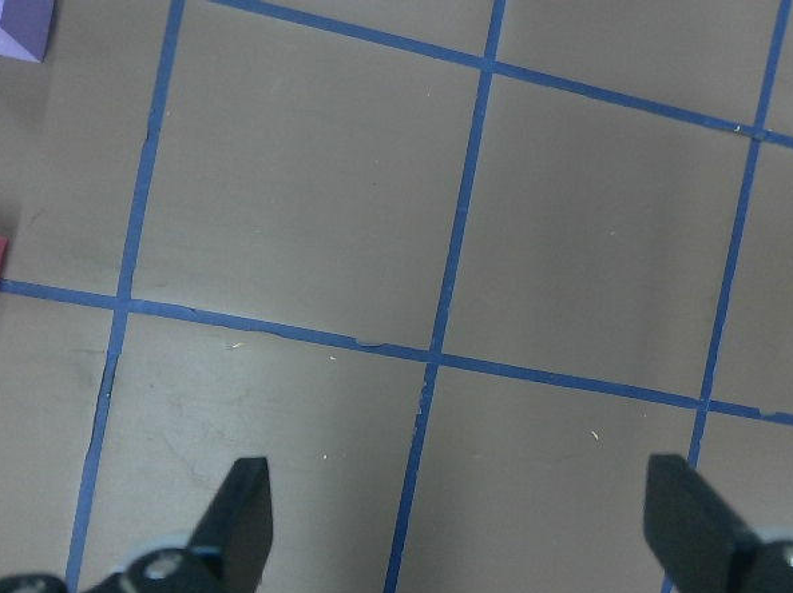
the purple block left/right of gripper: Left.
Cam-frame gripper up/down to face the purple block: Up.
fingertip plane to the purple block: 284 mm.
